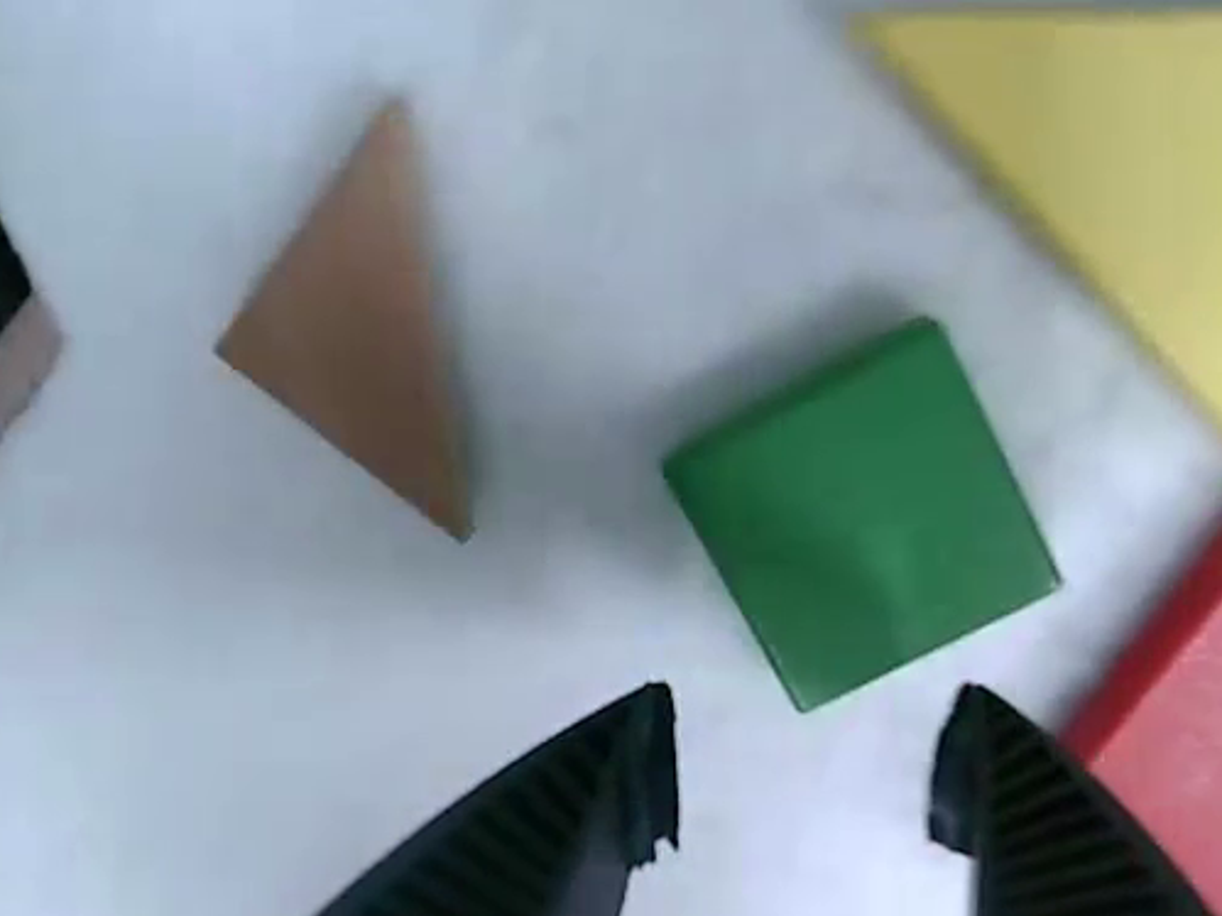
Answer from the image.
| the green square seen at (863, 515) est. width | 36 millimeters. |
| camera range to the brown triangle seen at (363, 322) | 119 millimeters. |
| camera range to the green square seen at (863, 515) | 128 millimeters. |
